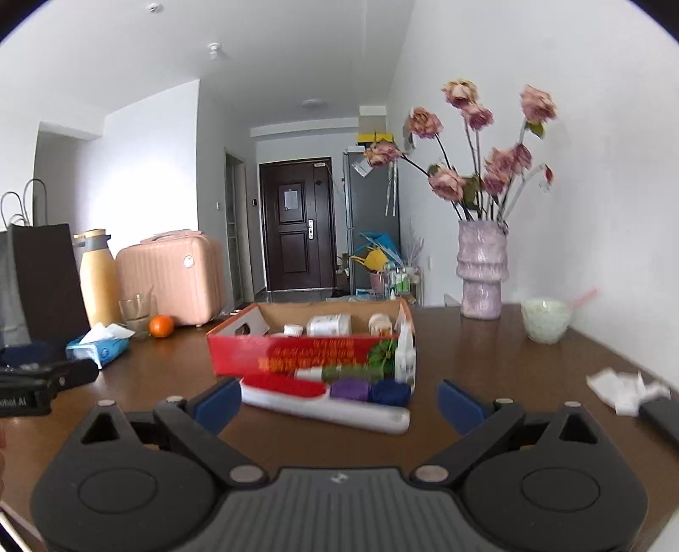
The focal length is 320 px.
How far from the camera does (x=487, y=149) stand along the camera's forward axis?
98.6 cm

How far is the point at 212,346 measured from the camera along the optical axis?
0.483 metres

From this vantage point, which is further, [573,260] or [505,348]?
[573,260]

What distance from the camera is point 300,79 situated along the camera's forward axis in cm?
279.9

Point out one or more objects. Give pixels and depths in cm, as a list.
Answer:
- brown wooden table (487, 373): 45.5 cm

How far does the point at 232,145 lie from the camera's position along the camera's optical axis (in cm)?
357.1

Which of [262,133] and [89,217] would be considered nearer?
[89,217]

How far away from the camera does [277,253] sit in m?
5.007

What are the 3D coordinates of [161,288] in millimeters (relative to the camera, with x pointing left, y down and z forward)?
(474, -47, 739)

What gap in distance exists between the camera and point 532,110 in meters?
0.447

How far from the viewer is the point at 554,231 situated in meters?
0.665

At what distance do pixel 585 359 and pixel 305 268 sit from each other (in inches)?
188.41

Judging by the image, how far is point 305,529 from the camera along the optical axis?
4.2cm

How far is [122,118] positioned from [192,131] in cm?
110.2

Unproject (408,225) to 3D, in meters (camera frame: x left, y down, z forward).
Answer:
(-0.609, -0.733, 2.750)

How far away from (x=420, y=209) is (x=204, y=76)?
2568 mm

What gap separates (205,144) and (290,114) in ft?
5.426

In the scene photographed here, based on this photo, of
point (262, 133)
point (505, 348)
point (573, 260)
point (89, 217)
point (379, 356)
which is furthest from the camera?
point (262, 133)
